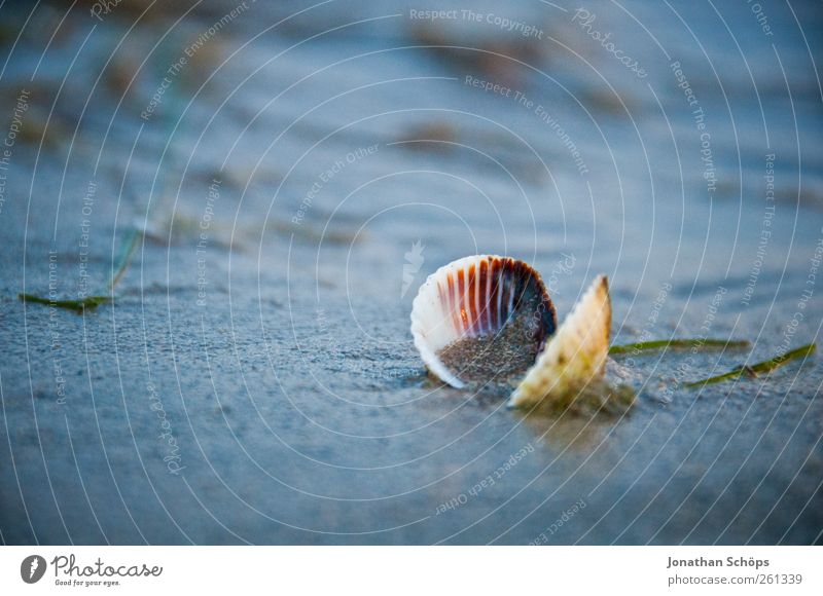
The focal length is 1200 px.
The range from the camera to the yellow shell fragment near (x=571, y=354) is nine inches.
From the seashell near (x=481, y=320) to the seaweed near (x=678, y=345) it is two inches.
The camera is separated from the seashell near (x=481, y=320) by ten inches.
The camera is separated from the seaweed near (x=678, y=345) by eleven inches.
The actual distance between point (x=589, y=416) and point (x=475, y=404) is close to one inch.
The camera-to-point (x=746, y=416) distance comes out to ten inches.
